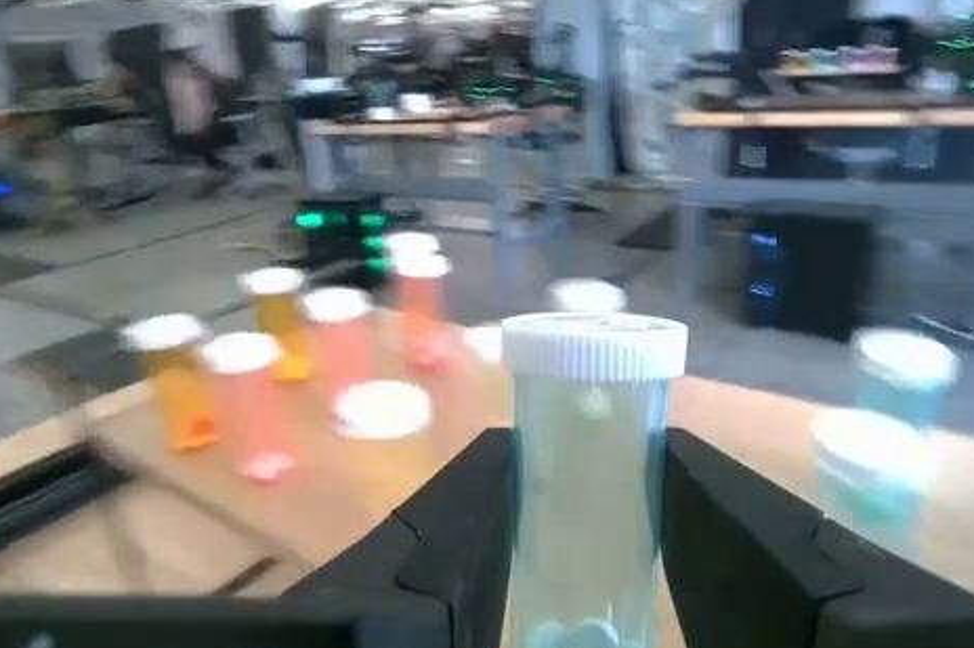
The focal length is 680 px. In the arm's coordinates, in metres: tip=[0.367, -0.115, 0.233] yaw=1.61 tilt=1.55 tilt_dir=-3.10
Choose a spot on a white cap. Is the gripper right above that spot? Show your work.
White cap: at (595, 347)
Where the gripper would land: (577, 461)
Error right in the image: about 0.004 m
Error up in the image: about -0.008 m (measured parallel to the ground, though from here the point appears above the landing spot)
Image right, in the arm's axes = (cos(yaw), sin(yaw)) = (cos(1.61), sin(1.61)) = (-0.039, 0.999)
Image up, in the arm's axes = (-sin(yaw), cos(yaw)) = (-0.999, -0.039)
Move = error right * image right + error up * image up = 0.004 * (-0.039, 0.999) + (-0.008) * (-0.999, -0.039) = (0.008, 0.004) m
Target = tip + move = (0.367, -0.115) + (0.008, 0.004) = (0.375, -0.111) m
Distance to move = sqrt(0.008^2 + 0.004^2) = 0.009 m
Lined up (within 0.02 m)? 0.009 < 0.02, so yes
